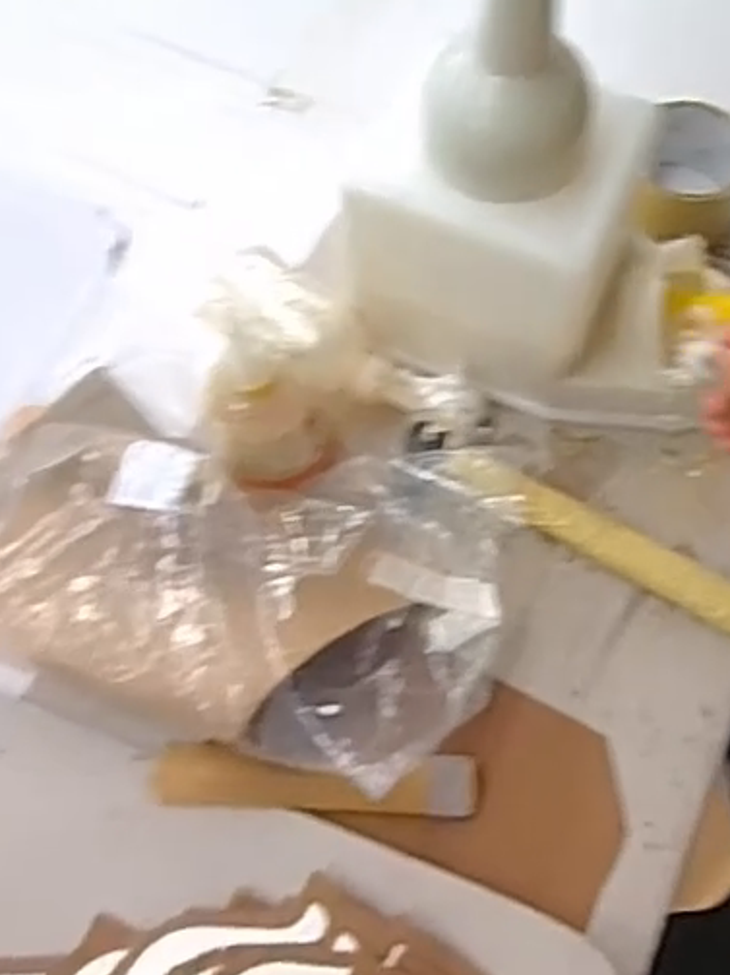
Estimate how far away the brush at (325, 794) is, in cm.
58.5
